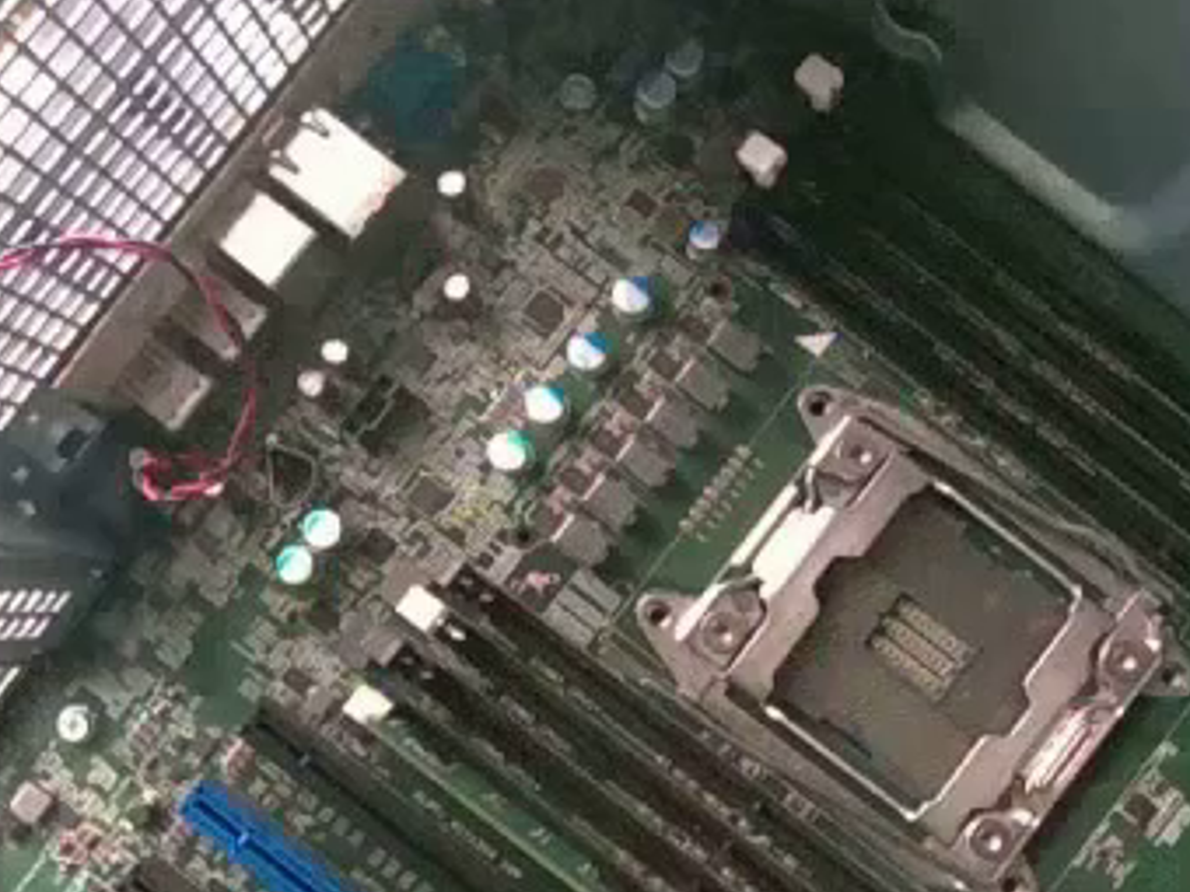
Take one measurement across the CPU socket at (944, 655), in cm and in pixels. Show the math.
True size: about 8.7 cm
Edge pixels: (759, 517), (1087, 763)
Size in the image = sqrt((1087 - 759)^2 + (763 - 517)^2) = 410 px
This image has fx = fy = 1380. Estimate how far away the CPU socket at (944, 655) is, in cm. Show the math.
Distance = focal length * true size / size in the image = 1380 * 8.7 / 410 = 29.3 cm
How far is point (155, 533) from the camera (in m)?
0.30
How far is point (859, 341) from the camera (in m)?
0.30
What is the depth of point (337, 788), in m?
0.29
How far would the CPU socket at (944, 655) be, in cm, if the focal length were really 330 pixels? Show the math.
Distance = focal length * true size / size in the image = 330 * 8.7 / 410 = 7.0 cm
